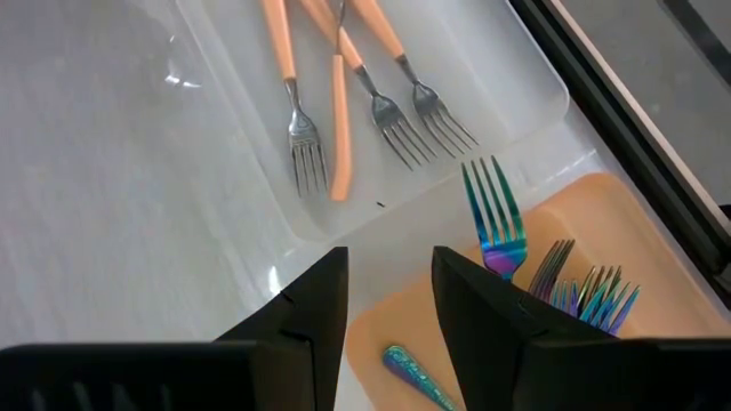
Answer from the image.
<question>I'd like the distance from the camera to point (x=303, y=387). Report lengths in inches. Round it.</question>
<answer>2 in</answer>
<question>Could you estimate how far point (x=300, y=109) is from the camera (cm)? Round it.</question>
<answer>29 cm</answer>
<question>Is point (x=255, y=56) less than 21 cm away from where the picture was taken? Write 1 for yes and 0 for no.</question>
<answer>0</answer>
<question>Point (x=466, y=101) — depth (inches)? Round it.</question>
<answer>11 in</answer>
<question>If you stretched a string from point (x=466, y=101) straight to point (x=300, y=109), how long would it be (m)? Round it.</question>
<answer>0.13 m</answer>
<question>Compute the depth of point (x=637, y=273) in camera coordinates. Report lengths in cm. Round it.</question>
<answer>23 cm</answer>
